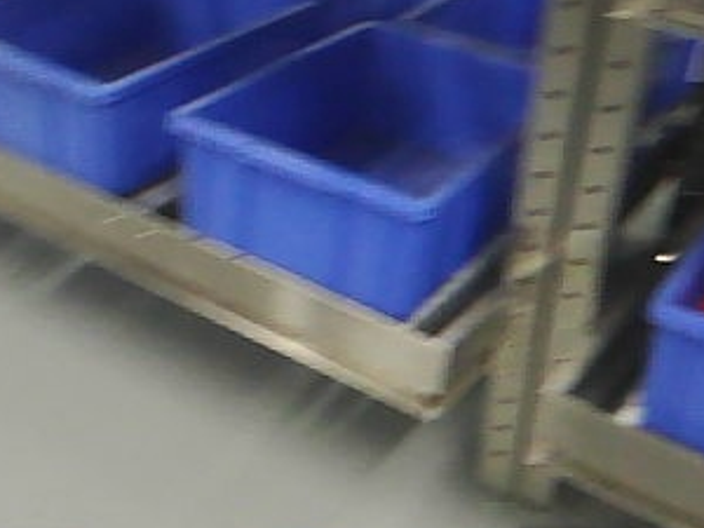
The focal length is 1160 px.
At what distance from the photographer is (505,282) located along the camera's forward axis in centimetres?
144.2

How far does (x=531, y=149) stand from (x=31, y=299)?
0.803 metres

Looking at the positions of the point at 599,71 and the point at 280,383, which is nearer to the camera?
the point at 599,71

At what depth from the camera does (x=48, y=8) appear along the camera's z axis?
6.084ft

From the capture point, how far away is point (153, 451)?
4.914 feet

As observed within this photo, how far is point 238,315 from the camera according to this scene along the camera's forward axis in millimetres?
1513

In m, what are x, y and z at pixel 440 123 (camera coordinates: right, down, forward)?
(0.137, -0.220, 1.827)

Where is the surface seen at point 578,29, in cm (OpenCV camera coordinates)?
(22.3, -23.2, 117.0)

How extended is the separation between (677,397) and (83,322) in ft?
2.686

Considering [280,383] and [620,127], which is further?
[280,383]

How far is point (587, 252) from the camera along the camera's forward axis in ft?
4.430

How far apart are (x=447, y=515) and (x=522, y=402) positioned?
0.180 m

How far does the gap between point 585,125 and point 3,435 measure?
83.2 centimetres

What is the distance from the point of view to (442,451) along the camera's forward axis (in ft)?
5.161

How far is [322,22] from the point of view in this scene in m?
1.827

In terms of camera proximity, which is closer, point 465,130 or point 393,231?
point 393,231

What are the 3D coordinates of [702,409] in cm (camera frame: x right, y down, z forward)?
(39.1, 16.3, 132.9)

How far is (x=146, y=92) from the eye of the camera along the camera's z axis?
1563 mm

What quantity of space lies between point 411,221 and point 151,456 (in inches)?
18.57

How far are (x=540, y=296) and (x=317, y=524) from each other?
0.409 m

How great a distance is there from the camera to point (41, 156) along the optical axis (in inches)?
65.77
